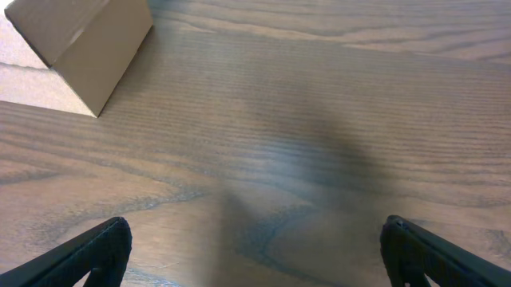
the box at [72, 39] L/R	Left
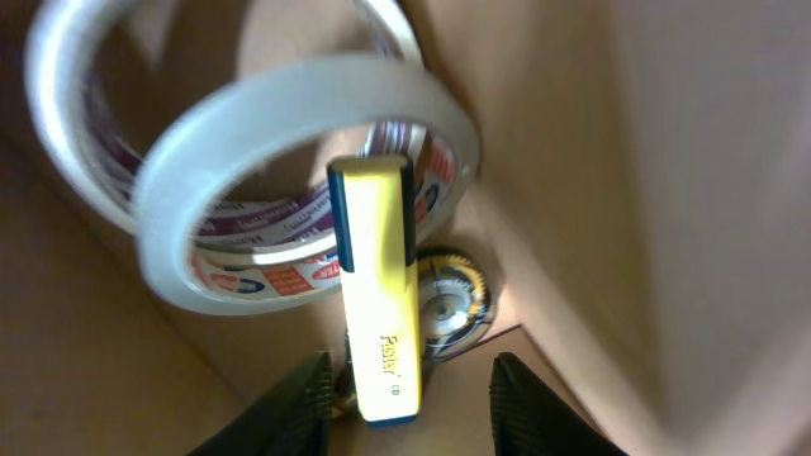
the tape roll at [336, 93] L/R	Left
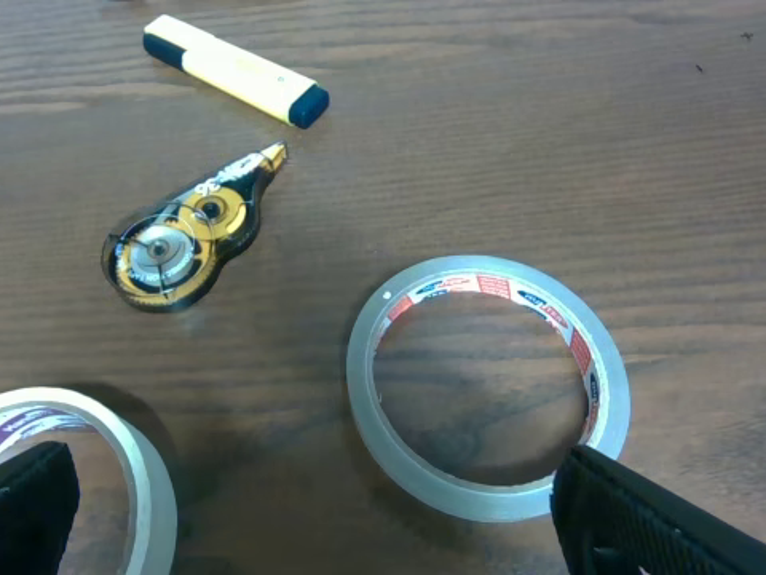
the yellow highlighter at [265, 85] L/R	Left
